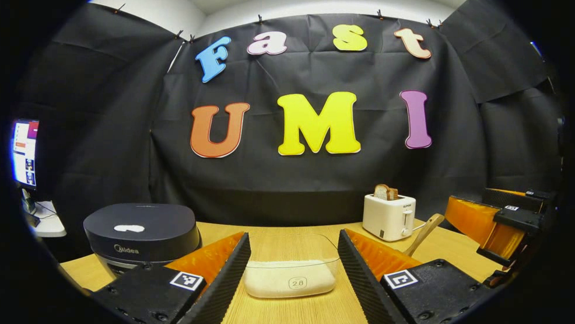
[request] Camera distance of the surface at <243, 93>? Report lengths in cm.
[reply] 78.2 cm
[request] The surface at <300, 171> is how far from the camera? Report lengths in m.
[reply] 0.706 m
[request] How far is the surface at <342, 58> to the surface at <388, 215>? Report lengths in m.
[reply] 0.738 m
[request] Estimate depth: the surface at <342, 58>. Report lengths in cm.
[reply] 68.2 cm
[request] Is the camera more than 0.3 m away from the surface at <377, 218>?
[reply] Yes
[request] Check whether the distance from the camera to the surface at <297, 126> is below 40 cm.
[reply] No
